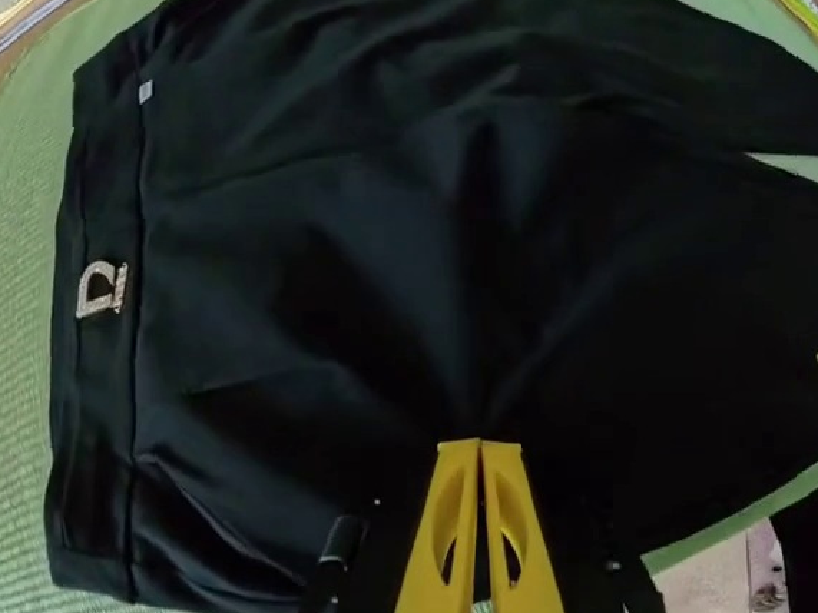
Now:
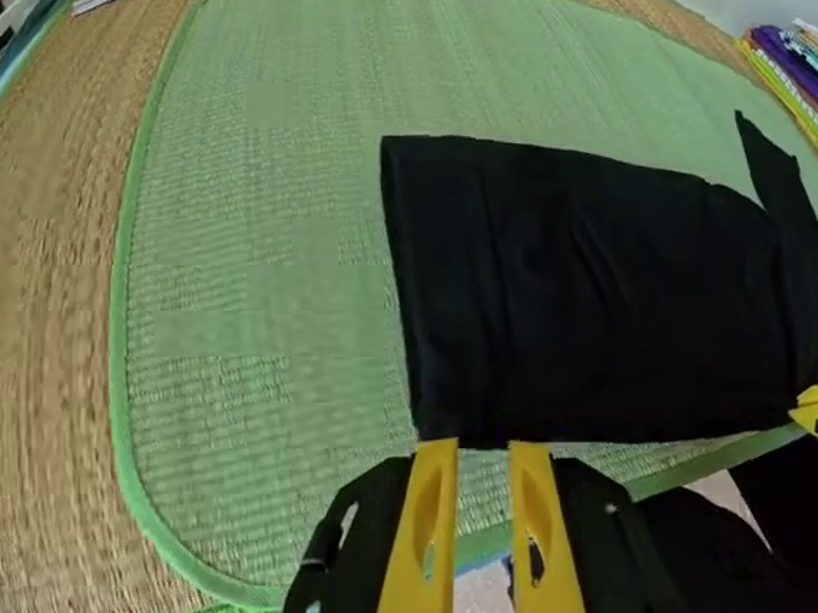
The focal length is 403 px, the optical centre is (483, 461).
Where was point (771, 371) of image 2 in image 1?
[659, 457]
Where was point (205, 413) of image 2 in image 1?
out of view
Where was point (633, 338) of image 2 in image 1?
[307, 460]
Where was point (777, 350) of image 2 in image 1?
[685, 410]
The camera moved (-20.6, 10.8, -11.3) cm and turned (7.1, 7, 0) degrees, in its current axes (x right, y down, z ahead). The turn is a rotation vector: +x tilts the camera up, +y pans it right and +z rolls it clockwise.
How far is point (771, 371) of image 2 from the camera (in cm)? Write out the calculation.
In image 1: (659, 457)
Lens distortion: too large to triangulate
Estimated depth: about 32.0 cm
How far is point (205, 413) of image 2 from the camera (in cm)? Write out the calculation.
In image 1: out of view, so can't triangulate
Estimated depth: about 19.4 cm
